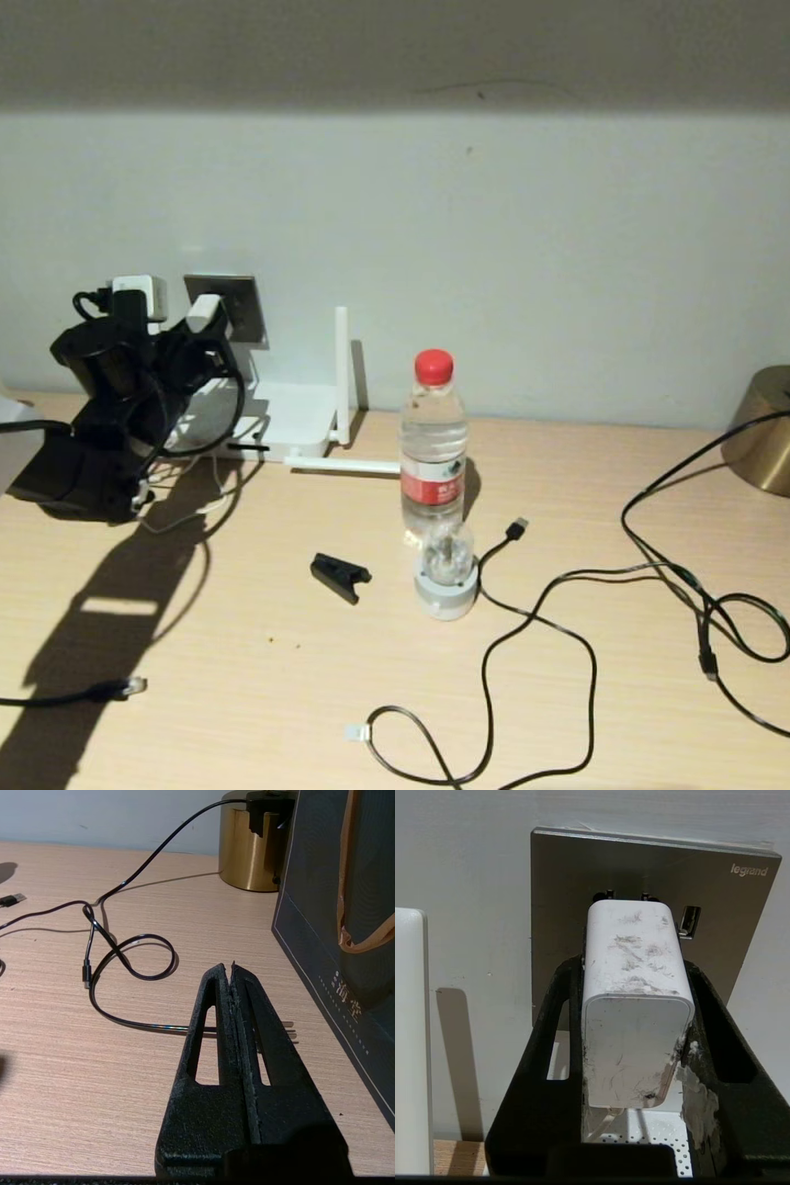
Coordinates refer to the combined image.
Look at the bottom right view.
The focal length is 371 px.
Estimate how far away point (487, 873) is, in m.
0.14
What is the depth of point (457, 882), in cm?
14.3
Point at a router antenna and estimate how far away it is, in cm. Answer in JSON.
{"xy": [402, 1031], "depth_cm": 12.1}
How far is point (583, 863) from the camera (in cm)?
13.1
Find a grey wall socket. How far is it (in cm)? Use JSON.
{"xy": [725, 924], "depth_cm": 14.4}
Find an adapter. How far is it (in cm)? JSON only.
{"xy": [635, 1004], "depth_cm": 10.2}
